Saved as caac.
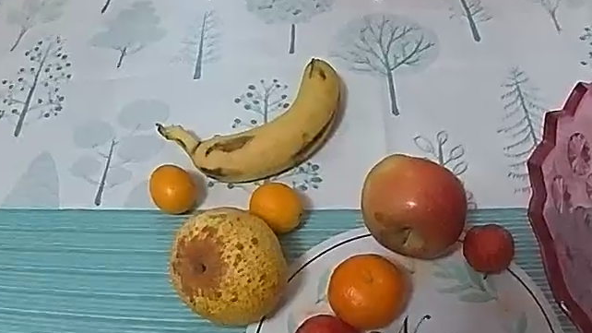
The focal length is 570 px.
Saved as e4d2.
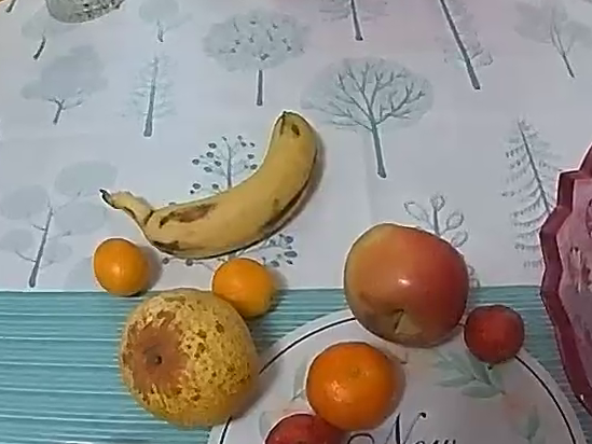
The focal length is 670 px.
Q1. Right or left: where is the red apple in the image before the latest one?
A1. right

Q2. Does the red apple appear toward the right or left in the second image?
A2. right

